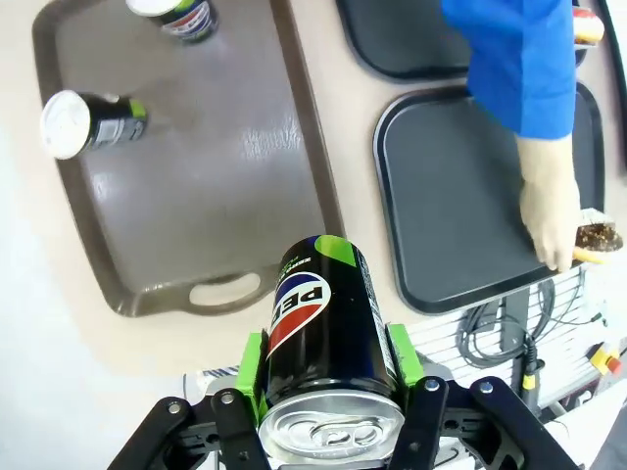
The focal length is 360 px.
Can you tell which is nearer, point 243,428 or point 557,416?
point 243,428

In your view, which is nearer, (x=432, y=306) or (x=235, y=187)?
(x=235, y=187)

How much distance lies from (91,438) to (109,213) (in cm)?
72.4

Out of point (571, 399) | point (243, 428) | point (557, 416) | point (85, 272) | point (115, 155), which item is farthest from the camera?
point (571, 399)

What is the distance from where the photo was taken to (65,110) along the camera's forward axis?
0.211 m

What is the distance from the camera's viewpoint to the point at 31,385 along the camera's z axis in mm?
587

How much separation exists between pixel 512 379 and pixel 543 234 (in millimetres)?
529

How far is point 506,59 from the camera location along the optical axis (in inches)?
8.30

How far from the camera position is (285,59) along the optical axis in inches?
12.62

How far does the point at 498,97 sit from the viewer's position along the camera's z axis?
24.8cm

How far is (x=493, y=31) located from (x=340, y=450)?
0.272 meters

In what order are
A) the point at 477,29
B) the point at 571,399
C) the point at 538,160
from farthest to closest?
the point at 571,399 → the point at 538,160 → the point at 477,29

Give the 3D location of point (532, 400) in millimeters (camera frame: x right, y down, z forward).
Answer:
(513, 377, 661)

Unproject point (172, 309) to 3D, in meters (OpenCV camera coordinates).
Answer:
(-0.160, 0.080, 0.378)

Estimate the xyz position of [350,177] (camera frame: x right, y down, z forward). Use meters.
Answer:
(0.038, -0.065, 0.367)

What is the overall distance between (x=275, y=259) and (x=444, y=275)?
8.00 inches

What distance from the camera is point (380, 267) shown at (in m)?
0.403

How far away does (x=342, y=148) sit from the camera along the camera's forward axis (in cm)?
35.6

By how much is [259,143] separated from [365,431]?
0.295 meters

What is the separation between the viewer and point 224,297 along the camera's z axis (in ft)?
1.274

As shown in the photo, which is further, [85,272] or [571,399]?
[571,399]

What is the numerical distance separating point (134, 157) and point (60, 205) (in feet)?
0.399

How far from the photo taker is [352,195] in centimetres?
37.3
